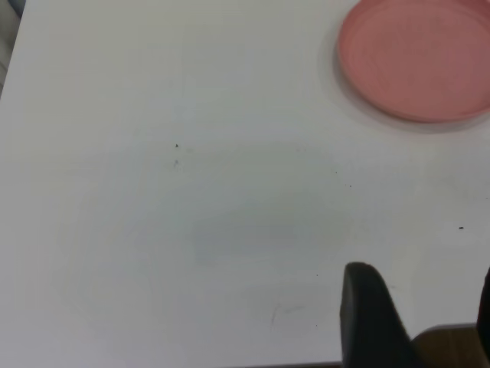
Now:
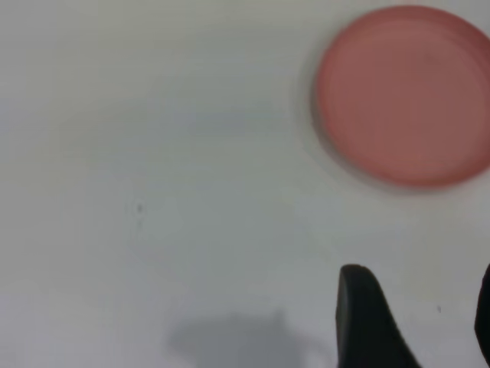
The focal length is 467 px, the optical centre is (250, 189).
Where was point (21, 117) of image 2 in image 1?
[77, 76]
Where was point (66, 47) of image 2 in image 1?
[119, 23]
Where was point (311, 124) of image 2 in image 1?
[334, 77]
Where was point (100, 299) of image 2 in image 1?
[138, 220]
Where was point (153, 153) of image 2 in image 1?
[191, 102]
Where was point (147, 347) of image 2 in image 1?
[180, 261]
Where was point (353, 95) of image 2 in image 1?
[371, 54]
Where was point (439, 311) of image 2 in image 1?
[462, 231]
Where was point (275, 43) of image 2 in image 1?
[300, 17]
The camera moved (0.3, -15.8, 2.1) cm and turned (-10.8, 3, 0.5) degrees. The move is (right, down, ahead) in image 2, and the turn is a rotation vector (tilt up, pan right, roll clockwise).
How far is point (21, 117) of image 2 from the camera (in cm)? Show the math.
Match in image 1: (77, 76)
Lens distortion: small
Without the rotation = (77, 76) rotated by (10.8, -3, -0.5) degrees = (34, -25)
Disparity in y = -25 − 117 = -142 px
Pixels from centre = -25 − 189 = -214 px
Depth = (focal length × move down − pixels from centre × move ahead) / disparity = (467 × (-15.8) − (-214) × 2.1) / (-142) = (-7378.6 − (-449.4)) / (-142) = -6929.2 / (-142) = 48.8 cm
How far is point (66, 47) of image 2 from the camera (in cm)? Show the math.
Match in image 1: (119, 23)
Lens distortion: small
Without the rotation = (119, 23) rotated by (10.8, -3, -0.5) degrees = (77, -87)
Disparity in y = -87 − 47 = -134 px
Pixels from centre = -87 − 189 = -276 px
Depth = (focal length × move down − pixels from centre × move ahead) / disparity = (467 × (-15.8) − (-276) × 2.1) / (-134) = (-7378.6 − (-579.6)) / (-134) = -6799 / (-134) = 50.7 cm
